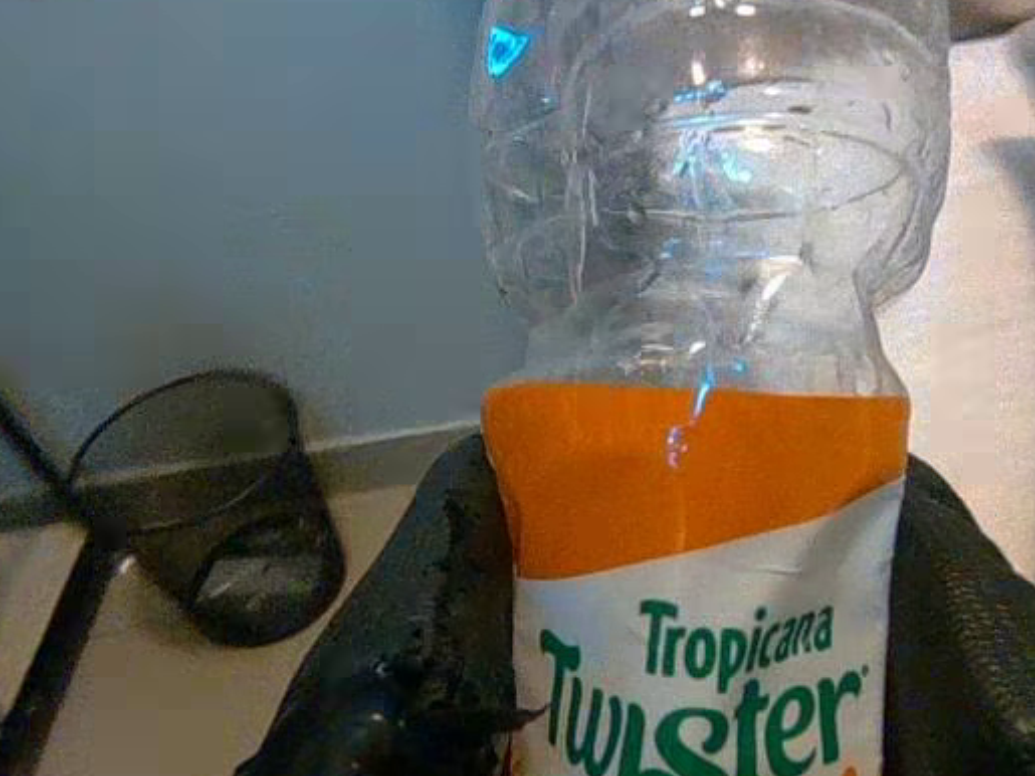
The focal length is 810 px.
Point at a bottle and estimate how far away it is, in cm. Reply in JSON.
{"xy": [714, 736], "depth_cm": 6.3}
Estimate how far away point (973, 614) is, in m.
0.06
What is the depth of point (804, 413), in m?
0.06
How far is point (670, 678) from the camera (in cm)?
6.3
